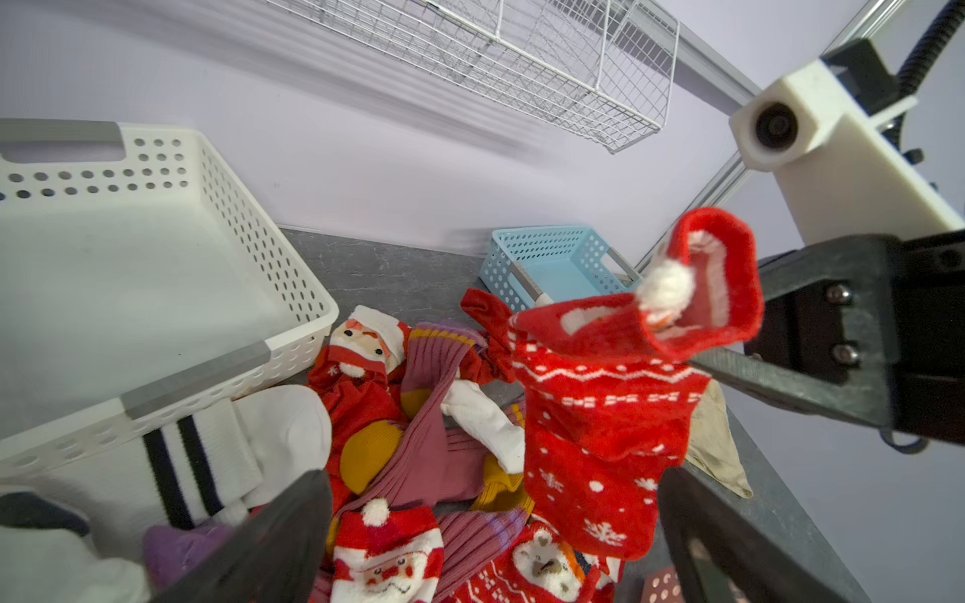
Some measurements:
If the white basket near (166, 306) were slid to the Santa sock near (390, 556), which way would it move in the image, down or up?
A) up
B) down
B
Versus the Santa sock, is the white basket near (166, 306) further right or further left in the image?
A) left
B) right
A
